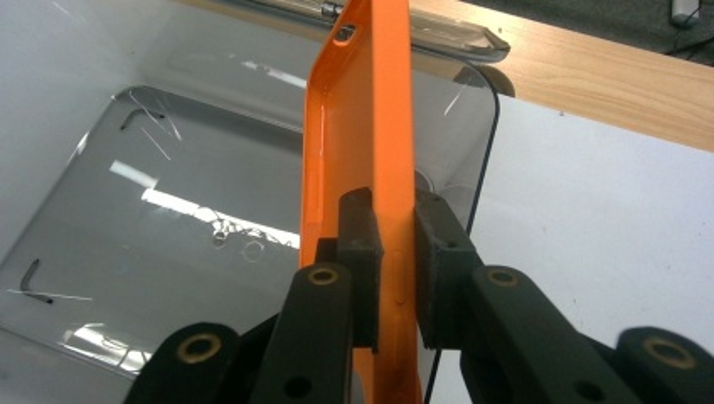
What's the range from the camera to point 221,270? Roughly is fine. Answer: The camera sees point 221,270 at a depth of 0.21 metres.
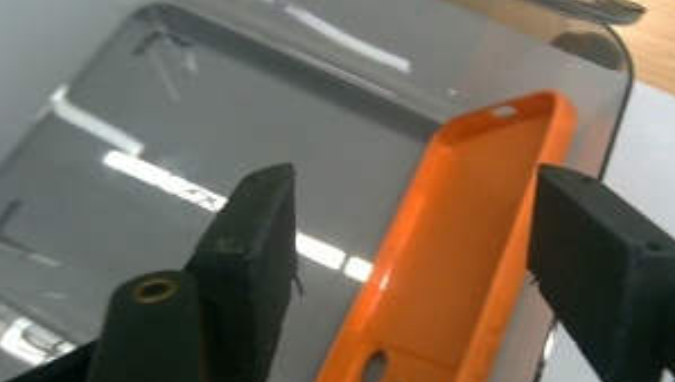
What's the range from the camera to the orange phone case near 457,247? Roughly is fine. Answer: The camera sees the orange phone case near 457,247 at a depth of 0.20 metres.
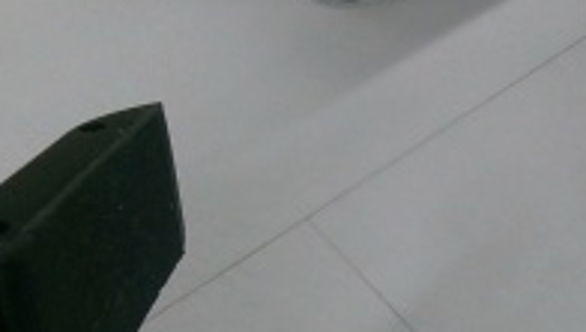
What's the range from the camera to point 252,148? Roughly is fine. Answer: The camera sees point 252,148 at a depth of 0.20 metres.
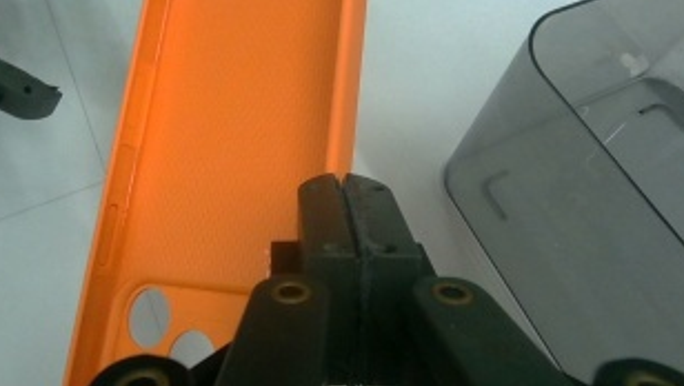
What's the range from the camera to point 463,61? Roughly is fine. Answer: The camera sees point 463,61 at a depth of 0.29 metres.
